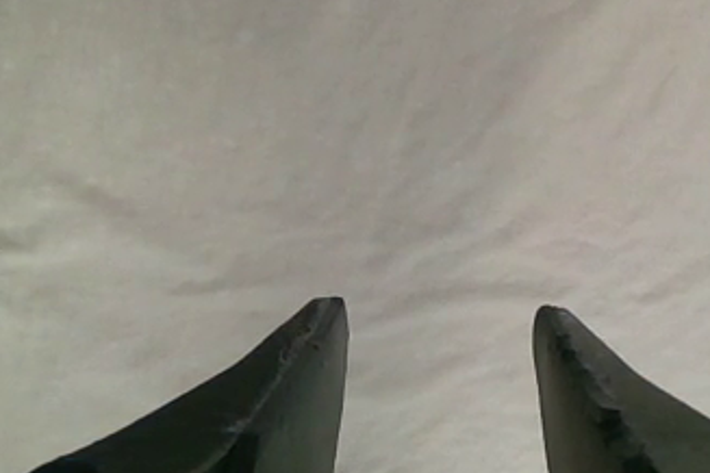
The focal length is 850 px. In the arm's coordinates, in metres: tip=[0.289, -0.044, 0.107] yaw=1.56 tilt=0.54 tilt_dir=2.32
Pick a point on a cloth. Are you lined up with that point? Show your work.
Cloth: at (339, 7)
Spot straight below the gripper: (300, 118)
Gap right in the picture ≈ 0.013 m
Gap up in the picture ≈ 0.029 m
Picture right, in the arm's axes = (cos(yaw), sin(yaw)) = (cos(1.56), sin(1.56)) = (0.011, 1.000)
Picture up, in the arm's axes = (-sin(yaw), cos(yaw)) = (-1.000, 0.011)
Move = gap right · picture right + gap up · picture up = 0.013 · (0.011, 1.000) + 0.029 · (-1.000, 0.011) = (-0.029, 0.013) m
Target = tip + move = (0.289, -0.044) + (-0.029, 0.013) = (0.260, -0.031) m
Distance to move = √((-0.029)² + 0.013²) = 0.032 m
Lined up (within 0.02 m)? 0.032 ≥ 0.02, so no
